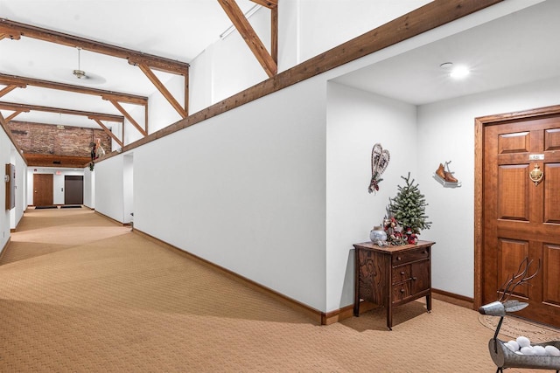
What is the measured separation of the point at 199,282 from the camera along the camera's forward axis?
4395 mm

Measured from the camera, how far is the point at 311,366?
233cm

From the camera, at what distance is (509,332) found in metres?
2.87

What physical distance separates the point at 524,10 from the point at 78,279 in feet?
18.2

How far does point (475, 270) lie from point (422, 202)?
92cm

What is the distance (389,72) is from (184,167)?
4378 millimetres

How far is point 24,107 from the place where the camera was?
1024 cm

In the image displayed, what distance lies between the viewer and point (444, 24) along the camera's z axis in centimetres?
209

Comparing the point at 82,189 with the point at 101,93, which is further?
the point at 82,189

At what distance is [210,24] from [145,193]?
15.8 feet

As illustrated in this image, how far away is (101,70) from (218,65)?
3.40 meters

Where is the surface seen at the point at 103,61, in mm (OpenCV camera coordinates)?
(-3736, -2651, 6629)

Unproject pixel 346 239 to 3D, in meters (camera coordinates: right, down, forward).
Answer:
(0.69, 0.55, 3.21)

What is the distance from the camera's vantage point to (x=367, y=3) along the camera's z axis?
2977 millimetres

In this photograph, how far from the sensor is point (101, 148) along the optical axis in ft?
44.4

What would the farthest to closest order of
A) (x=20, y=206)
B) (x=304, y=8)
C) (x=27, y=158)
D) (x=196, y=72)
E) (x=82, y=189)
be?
(x=82, y=189) → (x=27, y=158) → (x=20, y=206) → (x=196, y=72) → (x=304, y=8)

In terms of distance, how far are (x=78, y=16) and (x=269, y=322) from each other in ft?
17.5

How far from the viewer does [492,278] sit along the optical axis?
3338 mm

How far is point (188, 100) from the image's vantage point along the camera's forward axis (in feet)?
21.8

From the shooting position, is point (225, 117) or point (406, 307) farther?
point (225, 117)

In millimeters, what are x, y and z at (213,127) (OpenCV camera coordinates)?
(-1069, -963, 5062)

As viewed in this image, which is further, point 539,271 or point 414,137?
point 414,137

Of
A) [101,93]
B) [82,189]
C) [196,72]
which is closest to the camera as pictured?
[196,72]
